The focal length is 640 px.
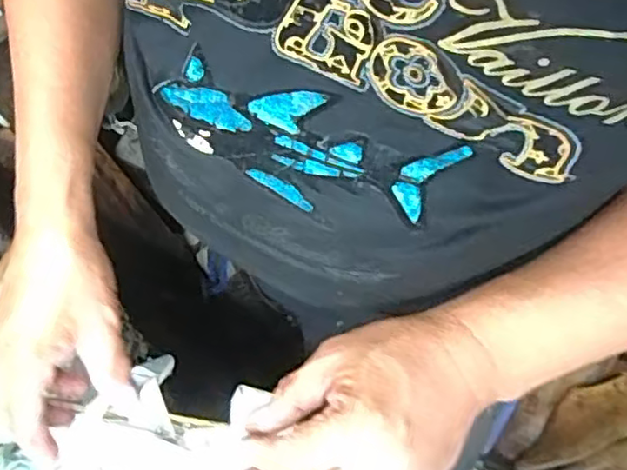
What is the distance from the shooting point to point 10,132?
877 mm

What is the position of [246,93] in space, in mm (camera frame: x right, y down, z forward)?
(-33, -68, 296)

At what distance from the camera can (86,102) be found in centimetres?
38.4

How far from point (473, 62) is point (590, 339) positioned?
0.650 ft

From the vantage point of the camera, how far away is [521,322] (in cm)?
37.7

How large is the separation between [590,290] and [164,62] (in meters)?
0.249

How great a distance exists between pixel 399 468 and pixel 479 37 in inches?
8.58

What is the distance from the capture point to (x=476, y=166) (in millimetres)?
286

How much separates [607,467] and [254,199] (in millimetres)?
835

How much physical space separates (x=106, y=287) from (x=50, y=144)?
9.4cm

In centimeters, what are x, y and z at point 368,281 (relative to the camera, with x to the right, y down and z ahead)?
(2.6, 2.2, 36.4)

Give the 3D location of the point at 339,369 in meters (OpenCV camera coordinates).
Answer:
(0.010, 0.070, 0.376)

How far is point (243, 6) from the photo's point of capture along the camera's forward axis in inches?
11.02

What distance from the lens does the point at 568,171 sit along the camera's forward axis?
266 mm

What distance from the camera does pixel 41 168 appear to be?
37.3cm

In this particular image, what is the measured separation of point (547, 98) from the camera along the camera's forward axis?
23.5 cm

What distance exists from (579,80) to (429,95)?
59 millimetres

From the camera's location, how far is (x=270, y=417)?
0.389 meters
